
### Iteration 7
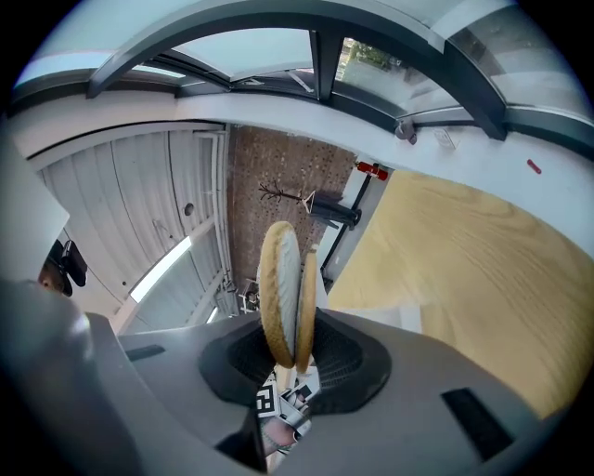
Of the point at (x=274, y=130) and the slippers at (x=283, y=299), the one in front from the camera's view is the slippers at (x=283, y=299).
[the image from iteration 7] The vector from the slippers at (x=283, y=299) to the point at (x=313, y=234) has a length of 9.8 ft.

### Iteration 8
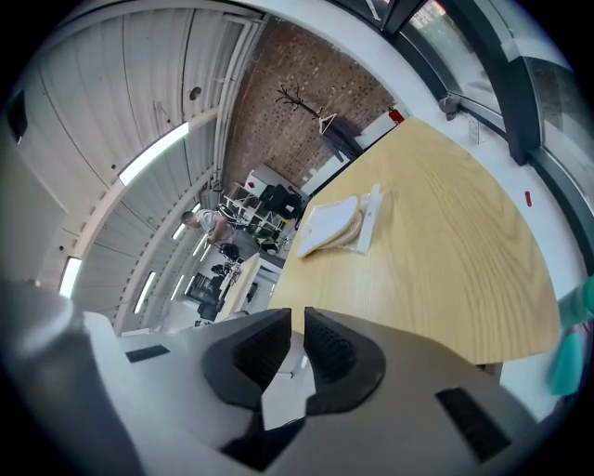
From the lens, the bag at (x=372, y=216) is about 0.9 ft away.
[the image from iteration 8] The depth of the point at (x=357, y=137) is 6.5 ft.
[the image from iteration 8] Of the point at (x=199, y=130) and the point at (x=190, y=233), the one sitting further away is the point at (x=190, y=233).
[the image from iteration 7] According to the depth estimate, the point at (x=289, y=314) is 0.3 ft from the camera.
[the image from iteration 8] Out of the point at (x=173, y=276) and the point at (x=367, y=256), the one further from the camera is the point at (x=173, y=276).
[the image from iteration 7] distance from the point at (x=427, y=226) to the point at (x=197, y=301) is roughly 14.5 ft
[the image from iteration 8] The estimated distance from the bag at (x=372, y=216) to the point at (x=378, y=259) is 0.3 ft.
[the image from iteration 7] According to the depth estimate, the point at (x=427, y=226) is 0.7 ft from the camera.
